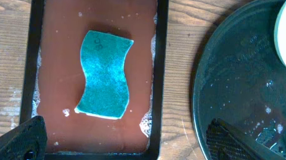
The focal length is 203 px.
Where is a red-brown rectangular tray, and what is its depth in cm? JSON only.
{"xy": [57, 38], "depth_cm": 29.7}
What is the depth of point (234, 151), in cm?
7.3
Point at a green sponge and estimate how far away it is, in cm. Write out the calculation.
Position in the image: (106, 74)
Endpoints: (101, 117), (108, 33)
Span in the image = sqrt((108 - 101)^2 + (117 - 33)^2) = 84 px
True span ≈ 12.0 cm
Distance = focal length * true span / span in the image = 203 * 12.0 / 84 = 29.0 cm
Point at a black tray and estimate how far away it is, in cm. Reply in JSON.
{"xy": [237, 69], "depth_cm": 33.9}
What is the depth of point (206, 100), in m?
0.325
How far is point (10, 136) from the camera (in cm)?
7.1
